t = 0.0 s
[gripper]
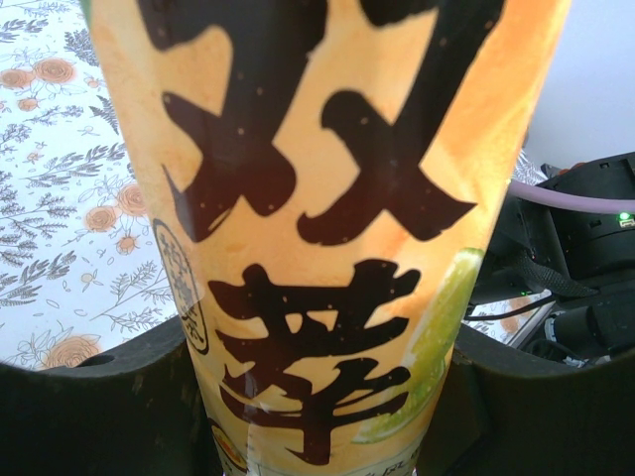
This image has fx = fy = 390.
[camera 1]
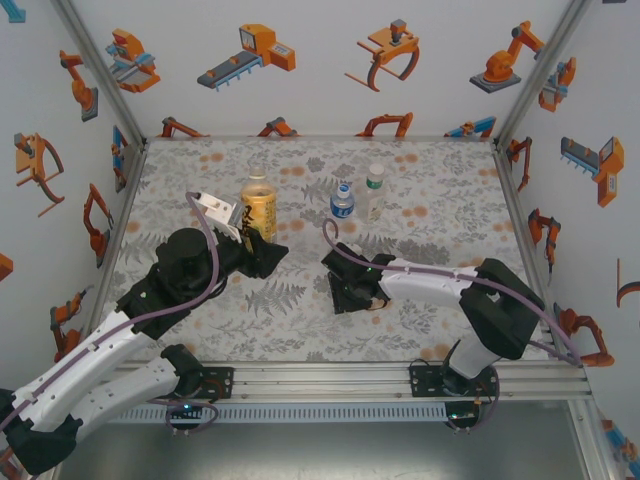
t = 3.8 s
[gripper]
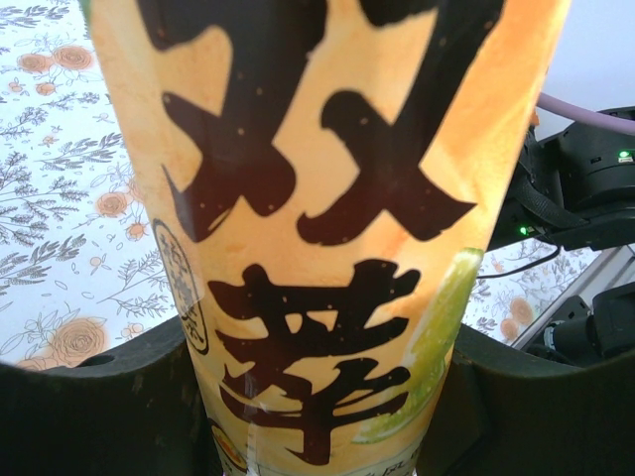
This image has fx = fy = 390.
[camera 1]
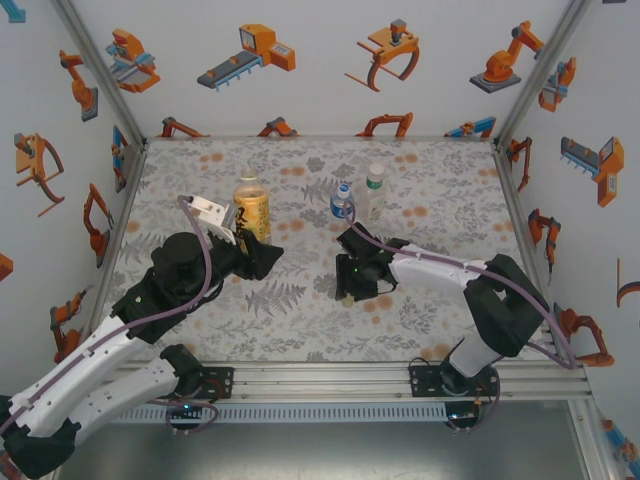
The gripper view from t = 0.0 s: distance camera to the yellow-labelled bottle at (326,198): 54 mm
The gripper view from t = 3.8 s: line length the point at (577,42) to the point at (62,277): 817 mm
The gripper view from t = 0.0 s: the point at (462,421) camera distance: 77 mm
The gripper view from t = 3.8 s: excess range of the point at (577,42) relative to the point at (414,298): 573 mm
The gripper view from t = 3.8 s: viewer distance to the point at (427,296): 70 mm
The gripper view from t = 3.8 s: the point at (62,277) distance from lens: 356 mm
